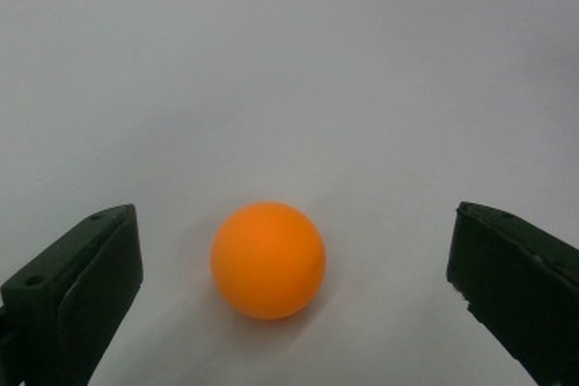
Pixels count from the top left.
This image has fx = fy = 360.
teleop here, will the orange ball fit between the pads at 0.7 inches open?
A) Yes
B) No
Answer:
B
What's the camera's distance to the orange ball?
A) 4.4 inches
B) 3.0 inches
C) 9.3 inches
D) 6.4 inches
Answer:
A
